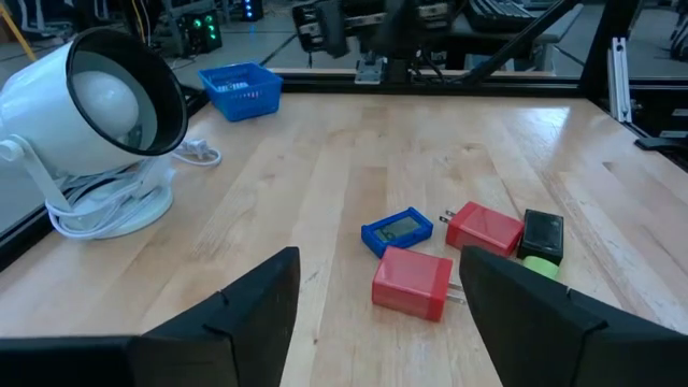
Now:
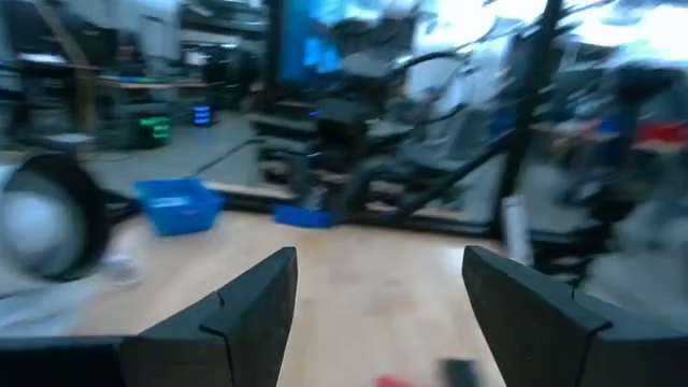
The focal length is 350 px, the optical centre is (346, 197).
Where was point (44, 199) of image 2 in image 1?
[113, 78]
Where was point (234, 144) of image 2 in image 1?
[289, 35]
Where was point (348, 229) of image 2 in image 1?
[416, 99]
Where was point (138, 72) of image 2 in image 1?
out of view
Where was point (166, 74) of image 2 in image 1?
out of view
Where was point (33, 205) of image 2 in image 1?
[105, 84]
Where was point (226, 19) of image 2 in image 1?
out of view
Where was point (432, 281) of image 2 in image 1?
[513, 142]
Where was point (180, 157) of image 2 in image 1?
[238, 56]
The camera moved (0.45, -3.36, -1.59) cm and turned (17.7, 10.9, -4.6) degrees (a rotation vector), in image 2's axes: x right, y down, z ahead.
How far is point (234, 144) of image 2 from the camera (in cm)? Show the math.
In image 1: (289, 35)
Lens distortion: small
Without the rotation = (289, 35) rotated by (-17.7, -10.9, 4.6) degrees = (234, 143)
Disparity in y = 143 − 144 = -1 px, too small to triangulate
Depth ≈ 486.6 cm
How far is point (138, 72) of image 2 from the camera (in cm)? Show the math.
In image 1: out of view, so can't triangulate
Depth ≈ 418.7 cm
